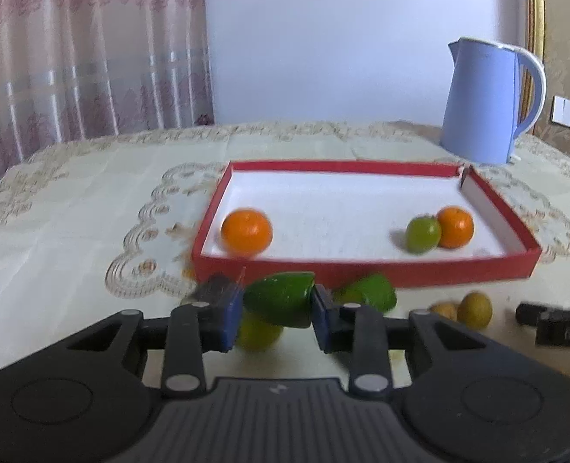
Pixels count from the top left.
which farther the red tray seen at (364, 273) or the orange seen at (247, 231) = The orange
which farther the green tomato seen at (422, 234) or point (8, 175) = Point (8, 175)
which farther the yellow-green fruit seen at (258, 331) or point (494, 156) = Point (494, 156)
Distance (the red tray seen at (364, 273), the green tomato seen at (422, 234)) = 8 cm
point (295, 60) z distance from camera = 107 cm
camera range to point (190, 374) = 6 cm
